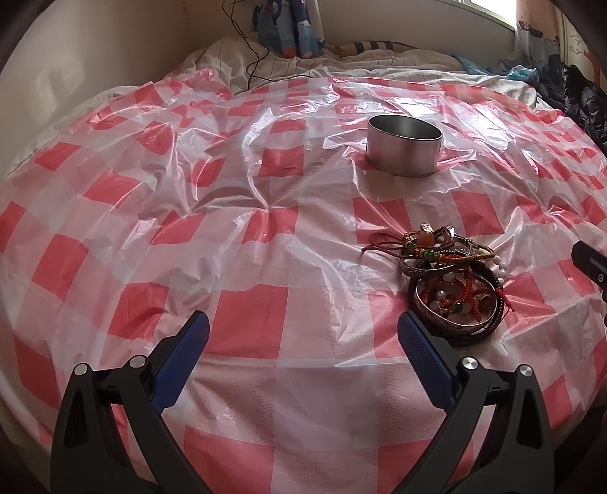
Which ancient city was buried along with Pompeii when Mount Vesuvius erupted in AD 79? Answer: Herculaneum was also buried by that eruption.
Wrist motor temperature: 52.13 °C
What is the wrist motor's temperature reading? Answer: The wrist motor's temperature reads 52.13 °C.
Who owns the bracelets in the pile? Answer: Can't tell from the photo
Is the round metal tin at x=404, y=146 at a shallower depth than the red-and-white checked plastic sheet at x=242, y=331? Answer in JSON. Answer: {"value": false}
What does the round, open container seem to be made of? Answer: Shiny metal
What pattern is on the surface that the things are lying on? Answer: It has a red-and-white checked pattern.
